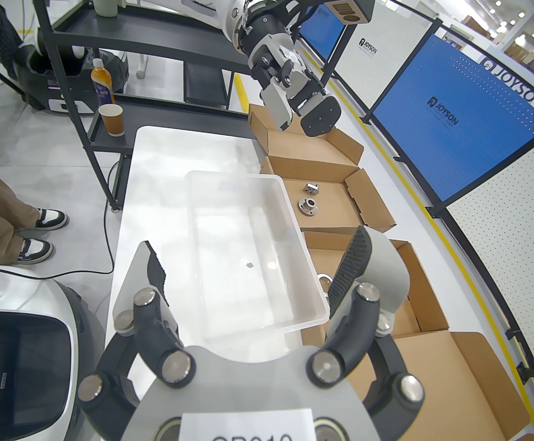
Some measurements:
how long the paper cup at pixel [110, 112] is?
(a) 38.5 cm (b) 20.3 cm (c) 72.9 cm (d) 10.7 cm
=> (d) 10.7 cm
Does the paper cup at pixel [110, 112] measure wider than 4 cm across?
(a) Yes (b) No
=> (a) Yes
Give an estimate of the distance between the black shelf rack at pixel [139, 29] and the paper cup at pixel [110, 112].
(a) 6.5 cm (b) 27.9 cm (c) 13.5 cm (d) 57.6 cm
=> (b) 27.9 cm
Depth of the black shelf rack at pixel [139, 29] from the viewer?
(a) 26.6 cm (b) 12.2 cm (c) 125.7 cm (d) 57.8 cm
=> (d) 57.8 cm
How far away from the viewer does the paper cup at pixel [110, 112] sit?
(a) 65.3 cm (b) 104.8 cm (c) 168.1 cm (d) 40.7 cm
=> (a) 65.3 cm
